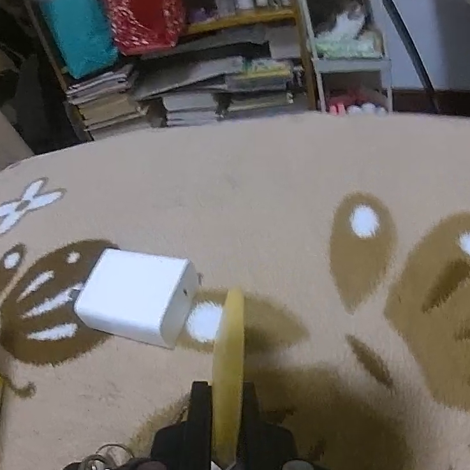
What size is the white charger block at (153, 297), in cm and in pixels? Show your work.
True span: about 6.8 cm
Edge pixels: (87, 279), (190, 308)
Apparent span = sqrt((190 - 87)^2 + (308 - 279)^2) = 107 px
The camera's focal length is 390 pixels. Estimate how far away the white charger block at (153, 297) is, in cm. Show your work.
Depth = focal length * true span / apparent span = 390 * 6.8 / 107 = 24.8 cm
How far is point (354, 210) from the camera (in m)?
0.26
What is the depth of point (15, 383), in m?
0.24
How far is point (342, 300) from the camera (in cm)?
22.0
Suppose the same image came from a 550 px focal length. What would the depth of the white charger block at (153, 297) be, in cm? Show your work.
Depth = focal length * true span / apparent span = 550 * 6.8 / 107 = 35.0 cm
